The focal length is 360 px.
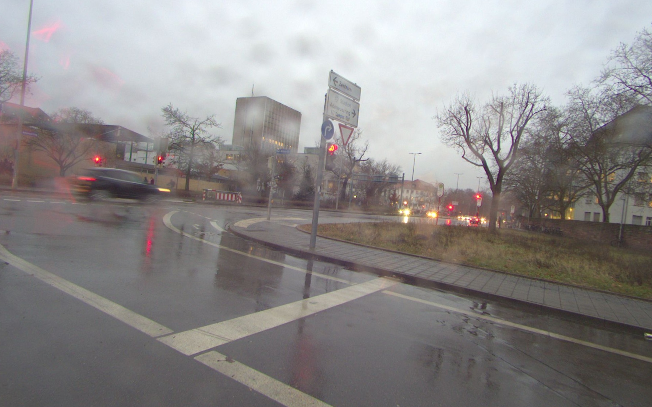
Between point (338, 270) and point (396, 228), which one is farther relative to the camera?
point (396, 228)

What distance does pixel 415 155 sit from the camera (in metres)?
72.8

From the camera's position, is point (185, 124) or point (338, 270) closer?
point (338, 270)

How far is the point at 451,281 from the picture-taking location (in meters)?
8.27

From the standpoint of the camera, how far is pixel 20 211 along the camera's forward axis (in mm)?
10726

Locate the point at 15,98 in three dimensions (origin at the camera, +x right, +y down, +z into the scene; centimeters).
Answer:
(-897, -293, 1046)

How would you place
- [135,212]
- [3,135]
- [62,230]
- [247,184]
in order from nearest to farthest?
[62,230]
[3,135]
[135,212]
[247,184]

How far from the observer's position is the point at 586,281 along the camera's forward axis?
382 inches

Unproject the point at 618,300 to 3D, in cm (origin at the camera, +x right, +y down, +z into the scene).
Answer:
(676, 216, 822)

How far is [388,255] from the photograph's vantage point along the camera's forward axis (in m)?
11.1

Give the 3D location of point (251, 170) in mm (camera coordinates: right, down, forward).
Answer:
(-14572, -6203, 70006)

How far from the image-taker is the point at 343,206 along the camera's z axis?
234 feet

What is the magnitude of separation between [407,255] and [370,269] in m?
2.75

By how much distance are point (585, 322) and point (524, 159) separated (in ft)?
174

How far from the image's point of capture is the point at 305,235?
1379cm

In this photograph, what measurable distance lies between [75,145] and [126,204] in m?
28.9

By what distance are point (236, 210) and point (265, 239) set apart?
20803 millimetres

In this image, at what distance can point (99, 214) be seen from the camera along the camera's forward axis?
13.1 m

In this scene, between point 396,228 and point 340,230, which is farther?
point 396,228

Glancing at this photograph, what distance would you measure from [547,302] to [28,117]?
47.3 feet

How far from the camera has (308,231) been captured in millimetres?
14887

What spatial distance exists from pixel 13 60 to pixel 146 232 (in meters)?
8.06

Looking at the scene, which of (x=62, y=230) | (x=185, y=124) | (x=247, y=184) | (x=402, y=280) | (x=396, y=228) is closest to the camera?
(x=402, y=280)
